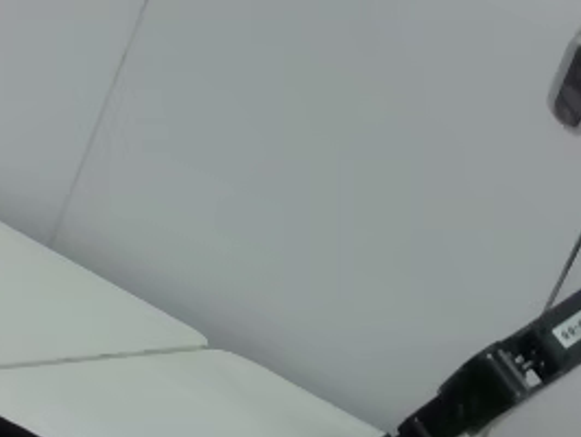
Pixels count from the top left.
How far back from the lens is the surface at x=418, y=158?
(A) 25 cm (B) 92 cm (C) 48 cm
(B) 92 cm
Find the depth of the surface at x=160, y=383.
(A) 18 cm (B) 30 cm (C) 81 cm (D) 49 cm
(C) 81 cm
Depth-wise, the surface at x=123, y=51 or the surface at x=18, y=376: which comes first?
(A) the surface at x=123, y=51 (B) the surface at x=18, y=376
(B) the surface at x=18, y=376
How far back from the lens is the surface at x=162, y=149?
(A) 429 cm (B) 207 cm (C) 100 cm (D) 48 cm
(C) 100 cm
